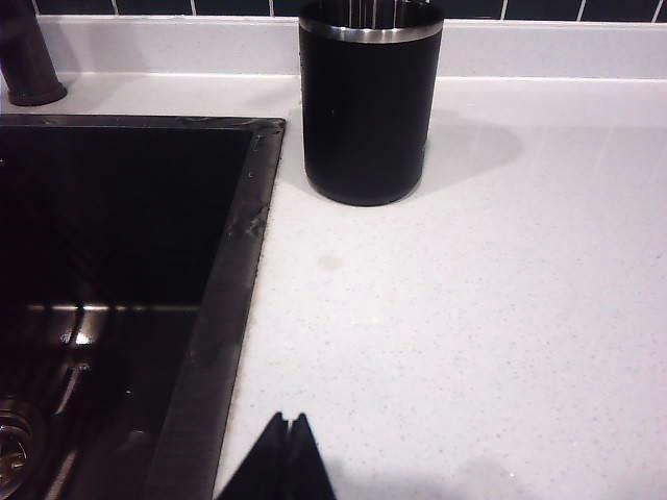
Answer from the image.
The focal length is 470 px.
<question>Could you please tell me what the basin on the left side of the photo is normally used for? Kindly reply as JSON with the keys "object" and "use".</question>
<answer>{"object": "sink", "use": "washing dishes, hands or food and draining away water"}</answer>
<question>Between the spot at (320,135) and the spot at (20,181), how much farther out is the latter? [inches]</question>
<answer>Approximately 4.7 inches</answer>
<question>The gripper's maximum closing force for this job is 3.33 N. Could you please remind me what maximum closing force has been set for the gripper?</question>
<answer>The gripper's maximum closing force is set to 3.33 N.</answer>
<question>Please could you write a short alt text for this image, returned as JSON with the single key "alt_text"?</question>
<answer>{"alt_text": "Black container with a metallic rim on a white countertop next to a dark sink"}</answer>
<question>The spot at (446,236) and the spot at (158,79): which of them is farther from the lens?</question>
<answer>The spot at (158,79)</answer>
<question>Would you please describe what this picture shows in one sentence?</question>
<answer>A black cylindrical container with a silver rim stands on a white speckled countertop beside a dark sink, with dark tiles behind and a black gripper tip at the bottom edge.</answer>
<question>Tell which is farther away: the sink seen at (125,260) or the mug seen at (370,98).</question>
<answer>The sink</answer>
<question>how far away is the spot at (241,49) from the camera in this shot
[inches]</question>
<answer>Approximately 19.1 inches</answer>
